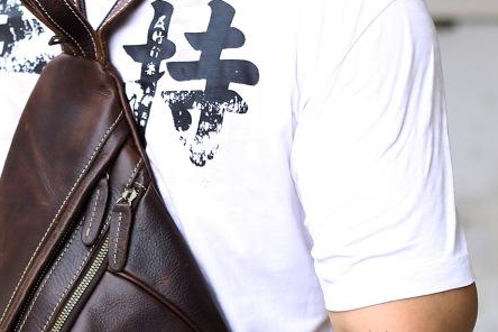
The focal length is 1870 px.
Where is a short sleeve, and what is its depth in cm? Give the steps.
Position in the image: (380, 167)
Edge pixels: (378, 302), (392, 1)
Apparent size = sqrt((392 - 378)^2 + (302 - 1)^2) = 301 px
Real size: about 19.6 cm
Depth = focal length * real size / apparent size = 1870 * 19.6 / 301 = 121.8 cm
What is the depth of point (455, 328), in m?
1.249
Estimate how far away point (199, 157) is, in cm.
124.9
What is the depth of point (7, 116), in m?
1.360
